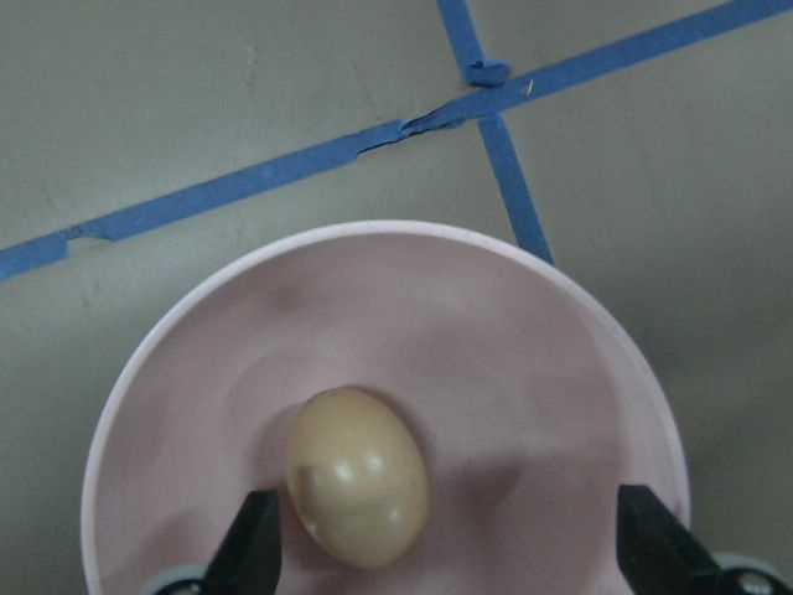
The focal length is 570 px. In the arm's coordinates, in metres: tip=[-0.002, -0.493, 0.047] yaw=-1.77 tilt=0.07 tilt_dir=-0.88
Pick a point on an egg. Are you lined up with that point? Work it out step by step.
Egg: at (356, 470)
Spot straight below the gripper: (429, 455)
Offset right in the picture ≈ -0.025 m
Offset up in the picture ≈ 0.007 m (measured parallel to the ground, though from here the point appears below the landing spot)
Picture right, in the arm's axes = (cos(yaw), sin(yaw)) = (cos(-1.77), sin(-1.77)) = (-0.198, -0.980)
Picture up, in the arm's axes = (-sin(yaw), cos(yaw)) = (0.980, -0.198)
Move = offset right · picture right + offset up · picture up = -0.025 · (-0.198, -0.980) + 0.007 · (0.980, -0.198) = (0.012, 0.023) m
New position = tip + move = (-0.002, -0.493) + (0.012, 0.023) = (0.010, -0.470) m
Distance to move = √(0.012² + 0.023²) = 0.026 m
Lined up (within 0.02 m)? 0.026 ≥ 0.02, so no
